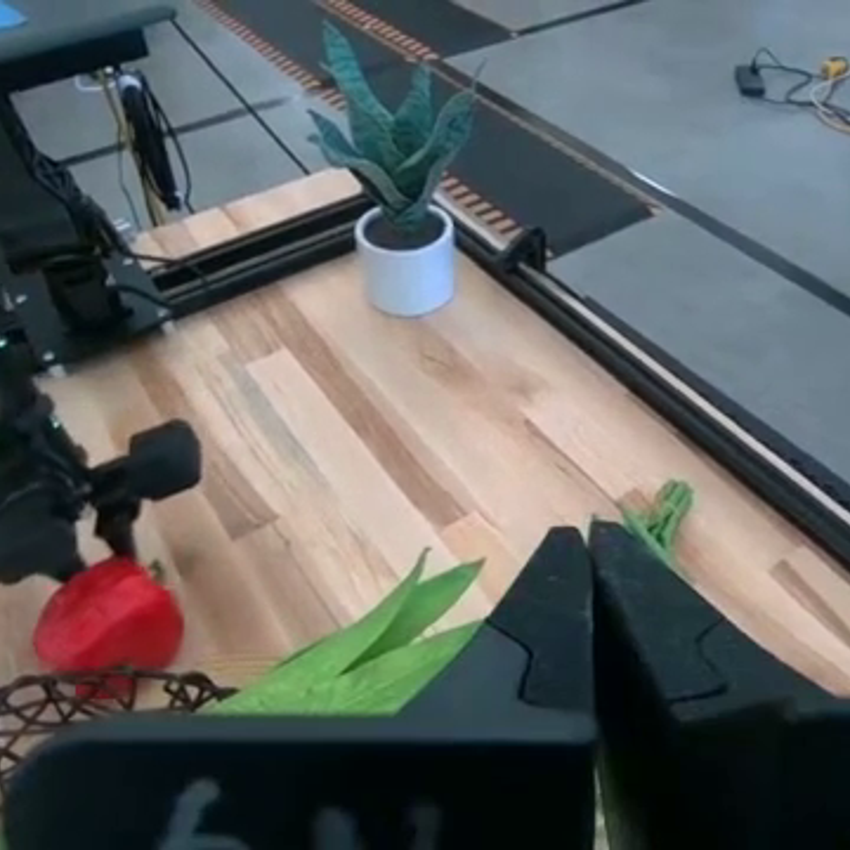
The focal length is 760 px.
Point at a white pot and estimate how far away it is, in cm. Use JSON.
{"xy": [409, 275], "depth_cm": 74.9}
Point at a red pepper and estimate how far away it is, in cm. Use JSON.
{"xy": [109, 617], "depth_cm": 47.8}
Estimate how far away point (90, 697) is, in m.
0.469
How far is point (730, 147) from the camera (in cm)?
294.6
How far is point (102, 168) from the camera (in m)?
2.725
